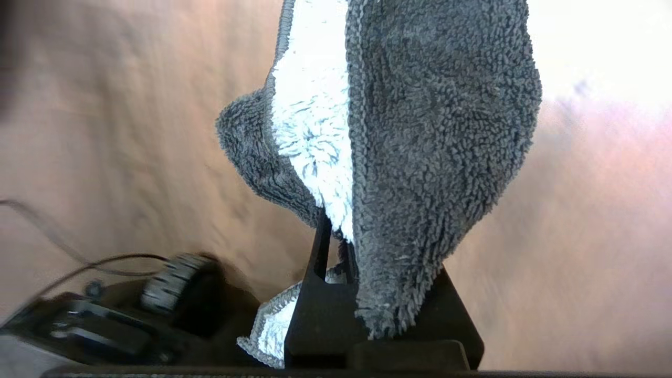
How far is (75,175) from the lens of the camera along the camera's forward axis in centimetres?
59.3

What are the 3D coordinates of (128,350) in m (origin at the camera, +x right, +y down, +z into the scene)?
(-0.242, 0.184, 0.386)

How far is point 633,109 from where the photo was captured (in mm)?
356

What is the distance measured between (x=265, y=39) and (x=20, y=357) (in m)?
0.469

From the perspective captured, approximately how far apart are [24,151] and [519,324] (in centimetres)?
87.8

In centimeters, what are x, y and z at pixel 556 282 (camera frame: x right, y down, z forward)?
(29.3, 12.2, 45.0)

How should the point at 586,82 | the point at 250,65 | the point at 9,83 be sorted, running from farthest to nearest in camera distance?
the point at 9,83, the point at 250,65, the point at 586,82

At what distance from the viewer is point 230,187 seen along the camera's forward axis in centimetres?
53.2

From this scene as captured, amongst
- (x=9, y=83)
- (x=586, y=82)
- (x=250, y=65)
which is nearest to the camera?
(x=586, y=82)

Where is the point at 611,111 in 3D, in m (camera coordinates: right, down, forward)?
(0.295, -0.086, 0.362)

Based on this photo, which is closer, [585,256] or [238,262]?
[585,256]

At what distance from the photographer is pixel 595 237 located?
1.367ft

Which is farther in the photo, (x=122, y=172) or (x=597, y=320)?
(x=122, y=172)

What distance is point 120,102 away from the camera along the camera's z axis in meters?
0.514

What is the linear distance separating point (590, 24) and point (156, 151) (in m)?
0.593

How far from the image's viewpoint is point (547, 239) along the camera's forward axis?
43.1 centimetres

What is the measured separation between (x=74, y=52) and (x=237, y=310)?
0.498 m

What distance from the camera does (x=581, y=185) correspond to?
1.305 ft

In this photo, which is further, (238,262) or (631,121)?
(238,262)

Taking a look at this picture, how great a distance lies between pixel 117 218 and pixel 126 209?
1.20 inches

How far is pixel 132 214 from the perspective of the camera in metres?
0.606

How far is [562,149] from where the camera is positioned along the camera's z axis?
388 mm

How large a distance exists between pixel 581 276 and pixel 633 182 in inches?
5.39
